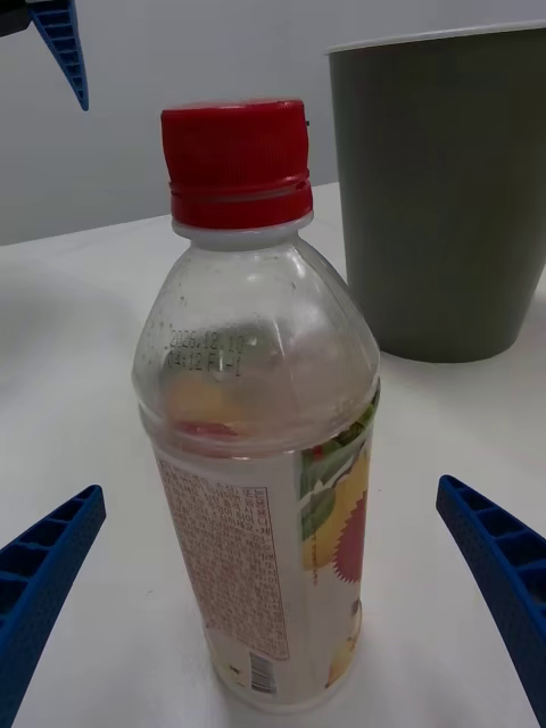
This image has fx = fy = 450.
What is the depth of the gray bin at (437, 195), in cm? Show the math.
True size ≈ 23.5 cm
Opposite edges: (436, 32), (462, 362)
Apparent size = √((462 - 436)² + (362 - 32)²) = 331 px
Distance = focal length · true size / apparent size = 450 · 23.5 / 331 = 31.9 cm
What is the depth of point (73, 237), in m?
0.78
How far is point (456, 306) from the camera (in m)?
0.34
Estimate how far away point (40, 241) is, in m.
0.76
